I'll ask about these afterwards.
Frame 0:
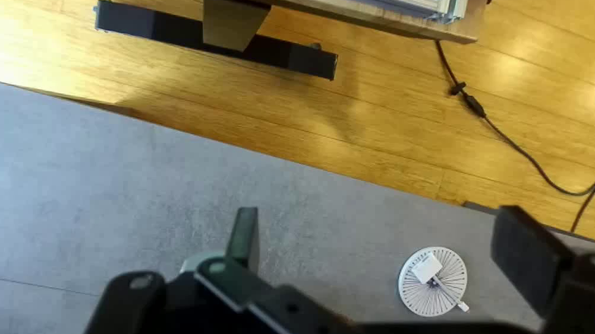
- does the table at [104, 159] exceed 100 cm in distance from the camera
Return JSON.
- {"estimate": false}
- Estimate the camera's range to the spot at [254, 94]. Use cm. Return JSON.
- {"estimate_cm": 133.8}
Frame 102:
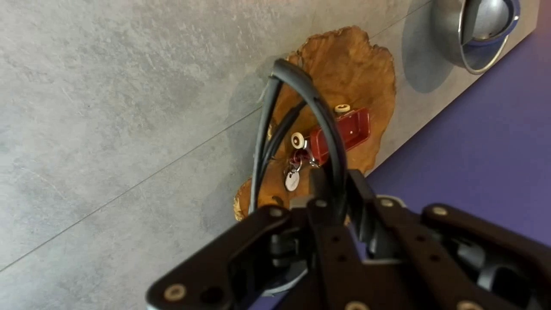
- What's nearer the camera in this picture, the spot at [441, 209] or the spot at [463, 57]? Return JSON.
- {"estimate": "spot at [441, 209]"}
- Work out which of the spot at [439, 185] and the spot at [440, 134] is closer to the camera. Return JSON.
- {"estimate": "spot at [439, 185]"}
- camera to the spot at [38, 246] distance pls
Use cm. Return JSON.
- {"estimate_cm": 28.5}
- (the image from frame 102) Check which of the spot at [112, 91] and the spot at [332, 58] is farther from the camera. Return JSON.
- {"estimate": "spot at [332, 58]"}
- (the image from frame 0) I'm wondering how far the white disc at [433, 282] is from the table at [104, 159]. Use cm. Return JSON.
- {"estimate_cm": 47.1}
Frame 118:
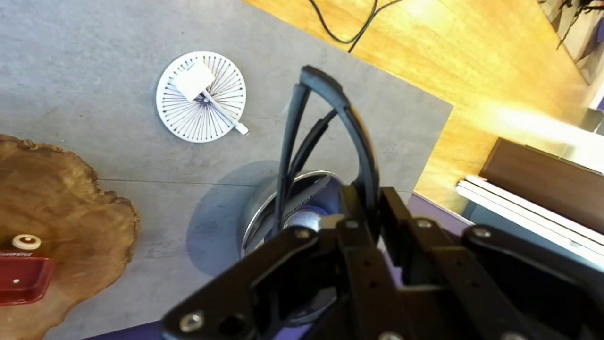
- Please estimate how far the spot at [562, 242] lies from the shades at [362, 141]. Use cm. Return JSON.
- {"estimate_cm": 375.2}
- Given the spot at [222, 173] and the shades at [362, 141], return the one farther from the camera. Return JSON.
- {"estimate": "spot at [222, 173]"}
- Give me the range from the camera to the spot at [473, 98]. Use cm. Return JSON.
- {"estimate_cm": 274.8}
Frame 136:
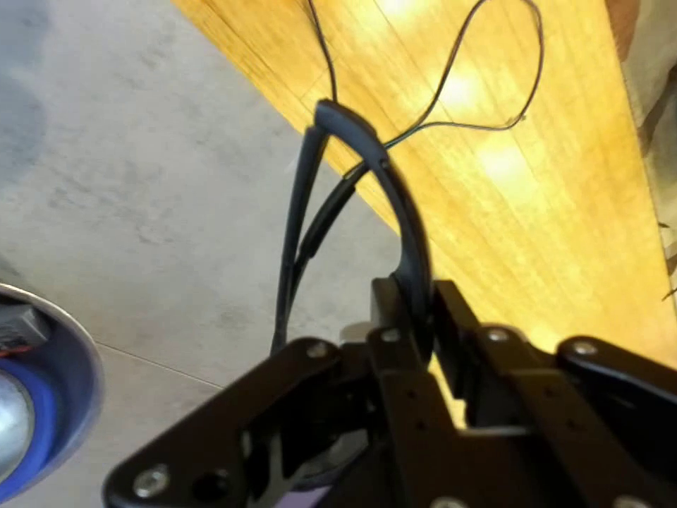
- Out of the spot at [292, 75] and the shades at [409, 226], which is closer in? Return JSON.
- {"estimate": "shades at [409, 226]"}
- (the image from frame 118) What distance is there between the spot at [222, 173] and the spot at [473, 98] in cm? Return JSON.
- {"estimate_cm": 276.8}
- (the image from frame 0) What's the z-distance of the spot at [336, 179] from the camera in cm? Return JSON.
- {"estimate_cm": 58.2}
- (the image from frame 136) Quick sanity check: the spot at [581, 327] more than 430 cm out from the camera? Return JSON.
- {"estimate": false}
